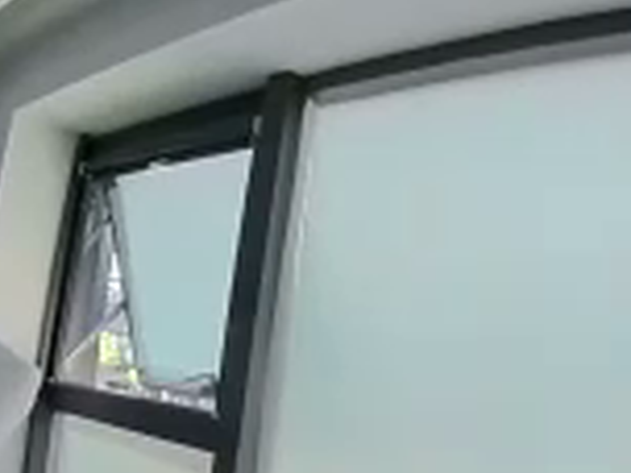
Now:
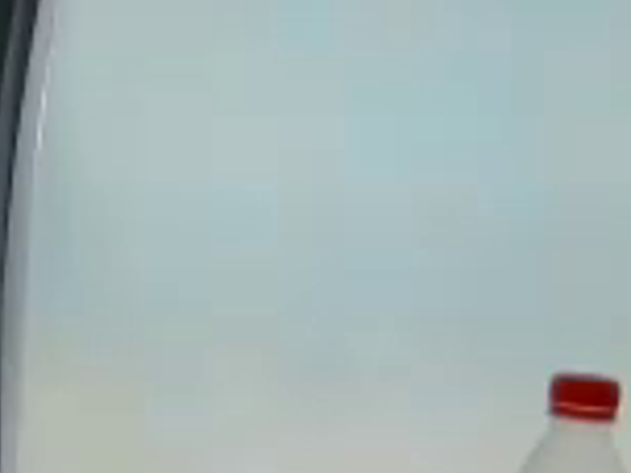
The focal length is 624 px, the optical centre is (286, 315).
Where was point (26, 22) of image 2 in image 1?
[288, 163]
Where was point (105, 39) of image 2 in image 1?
[355, 177]
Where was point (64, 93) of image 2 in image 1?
[318, 224]
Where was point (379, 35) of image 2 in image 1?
[601, 185]
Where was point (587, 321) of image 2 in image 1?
out of view
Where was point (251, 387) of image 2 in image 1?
out of view
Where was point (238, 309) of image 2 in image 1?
[475, 421]
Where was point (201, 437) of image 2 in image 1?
out of view
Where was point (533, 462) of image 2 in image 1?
out of view
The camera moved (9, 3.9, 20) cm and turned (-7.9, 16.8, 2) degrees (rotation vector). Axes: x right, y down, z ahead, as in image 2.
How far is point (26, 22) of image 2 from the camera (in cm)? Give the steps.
Same point in image 1: (288, 163)
Lens distortion: too large to triangulate
Estimated depth ~ 114.0 cm
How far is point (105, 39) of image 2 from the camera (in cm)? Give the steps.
Same point in image 1: (355, 177)
Lens distortion: too large to triangulate
Estimated depth ~ 115.0 cm
